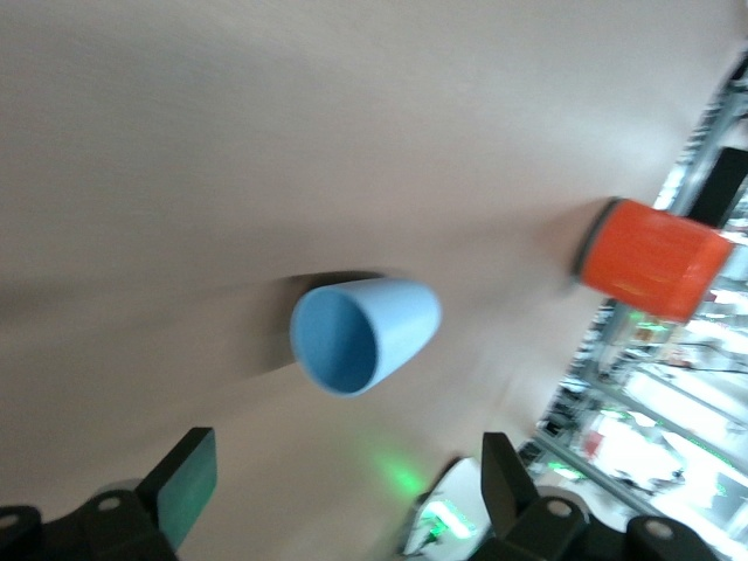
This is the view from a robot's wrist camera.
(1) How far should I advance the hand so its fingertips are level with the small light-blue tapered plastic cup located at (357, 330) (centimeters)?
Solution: That'd be 18.4 cm.
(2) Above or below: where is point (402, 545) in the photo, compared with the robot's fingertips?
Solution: In the photo, point (402, 545) is below the robot's fingertips.
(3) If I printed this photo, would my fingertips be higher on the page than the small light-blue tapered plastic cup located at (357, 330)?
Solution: No.
